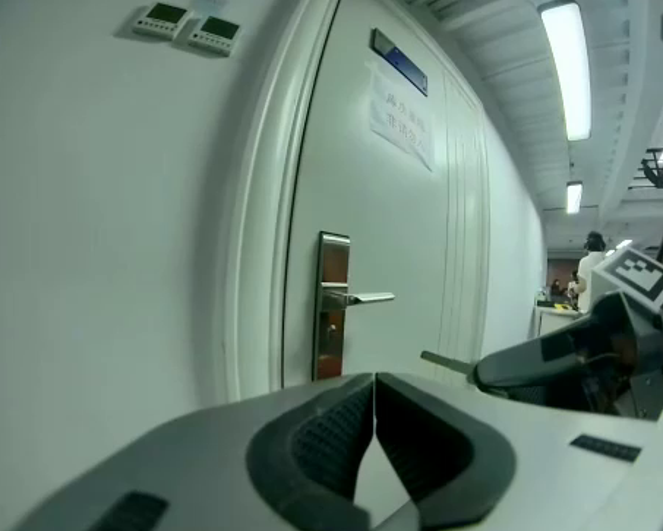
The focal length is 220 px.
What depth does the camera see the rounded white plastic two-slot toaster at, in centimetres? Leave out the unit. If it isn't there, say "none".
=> none
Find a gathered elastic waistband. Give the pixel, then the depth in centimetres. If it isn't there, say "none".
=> none
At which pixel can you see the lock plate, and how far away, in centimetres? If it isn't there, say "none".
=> <330, 310>, 43.2 centimeters
